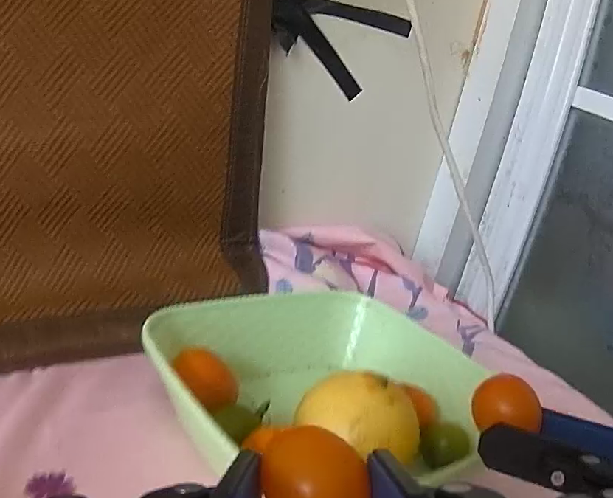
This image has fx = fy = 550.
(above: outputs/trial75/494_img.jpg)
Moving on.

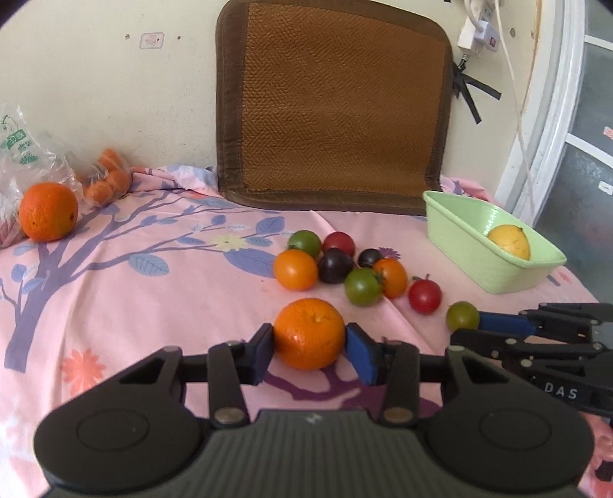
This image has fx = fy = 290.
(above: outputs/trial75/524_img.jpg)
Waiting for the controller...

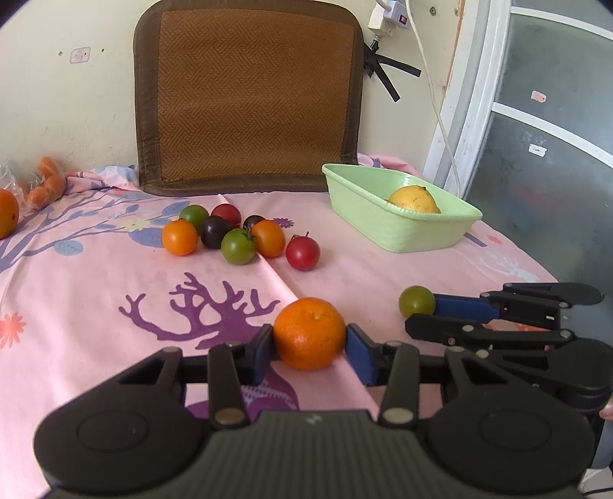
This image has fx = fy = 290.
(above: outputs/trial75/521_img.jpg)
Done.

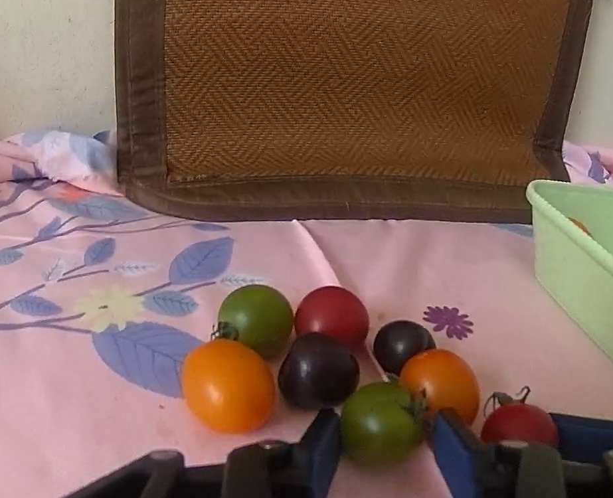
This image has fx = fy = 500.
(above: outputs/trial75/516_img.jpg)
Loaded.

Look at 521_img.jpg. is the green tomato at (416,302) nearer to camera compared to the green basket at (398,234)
Yes.

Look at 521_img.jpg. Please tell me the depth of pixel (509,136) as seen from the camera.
The estimated depth of pixel (509,136) from the camera is 18.2 in.

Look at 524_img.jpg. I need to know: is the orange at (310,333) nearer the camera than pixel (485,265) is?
Yes.

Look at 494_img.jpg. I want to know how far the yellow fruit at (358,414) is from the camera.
The yellow fruit at (358,414) appears at a camera distance of 9.5 in.

